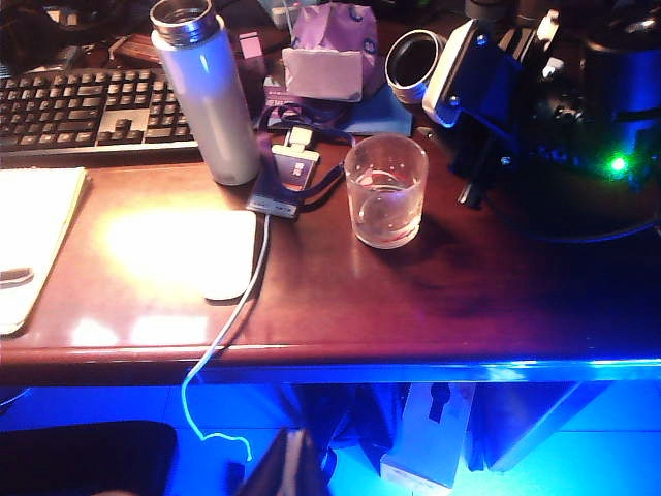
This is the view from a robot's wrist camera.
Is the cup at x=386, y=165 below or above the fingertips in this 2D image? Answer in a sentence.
The cup at x=386, y=165 appears above the fingertips in the 2D image.
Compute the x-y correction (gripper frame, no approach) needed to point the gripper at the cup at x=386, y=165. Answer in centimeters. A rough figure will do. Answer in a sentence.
The sideways and vertical offset from the gripper's axis to the cup at x=386, y=165 is 5 centimetres to the right and 8 centimetres down.
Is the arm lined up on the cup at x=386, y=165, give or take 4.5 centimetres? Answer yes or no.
No.
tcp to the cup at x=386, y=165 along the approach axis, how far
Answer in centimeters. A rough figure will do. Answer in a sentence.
Projected onto the approach axis, the distance from the fingertips to the cup at x=386, y=165 comes to 40 centimetres.
